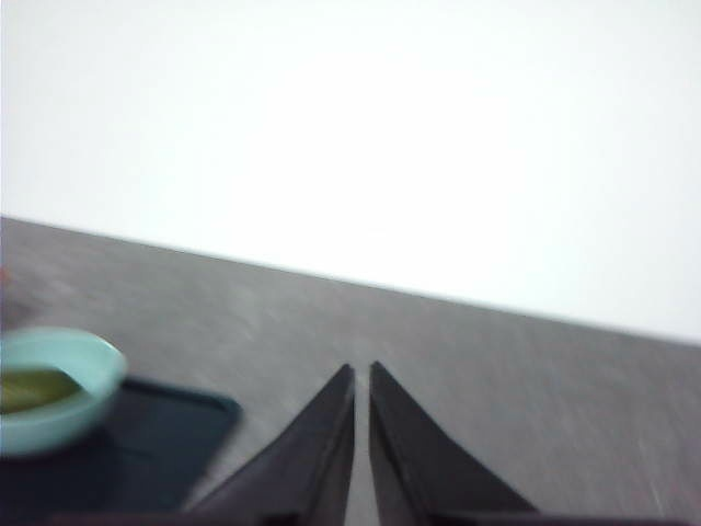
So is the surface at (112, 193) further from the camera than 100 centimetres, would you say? No
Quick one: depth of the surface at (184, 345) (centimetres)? It's 54.9 centimetres away.
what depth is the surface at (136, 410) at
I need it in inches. The camera is 17.1 inches from the surface at (136, 410).
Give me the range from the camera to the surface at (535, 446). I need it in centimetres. Close to 47.3 centimetres.
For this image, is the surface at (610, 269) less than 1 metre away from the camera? Yes
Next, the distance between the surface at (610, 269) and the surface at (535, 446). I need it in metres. approx 0.355 metres
